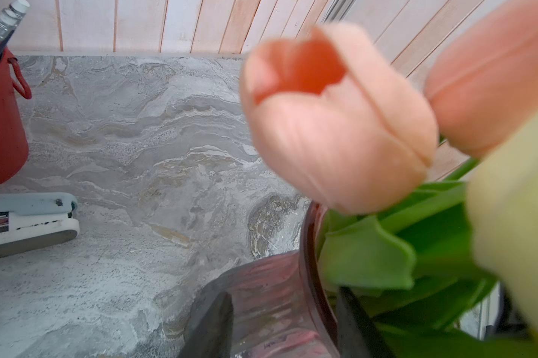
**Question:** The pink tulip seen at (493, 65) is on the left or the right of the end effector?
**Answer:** Right

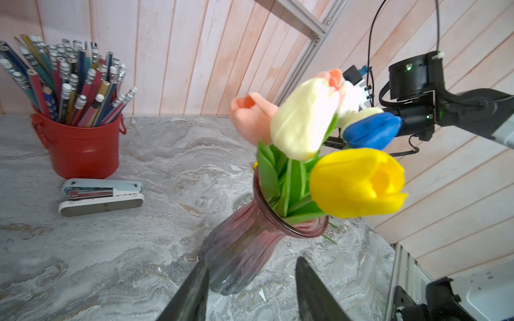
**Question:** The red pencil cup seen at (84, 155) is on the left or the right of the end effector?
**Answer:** Left

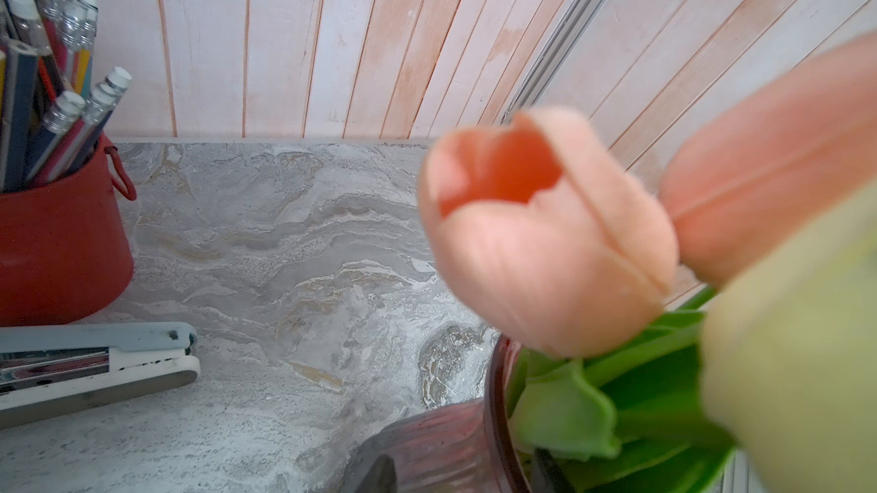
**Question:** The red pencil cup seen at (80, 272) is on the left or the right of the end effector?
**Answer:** Left

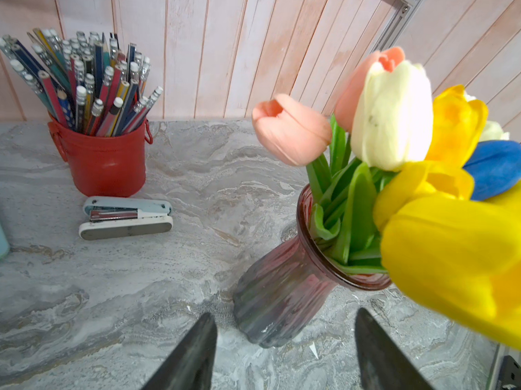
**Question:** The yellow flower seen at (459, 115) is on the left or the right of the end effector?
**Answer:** Right

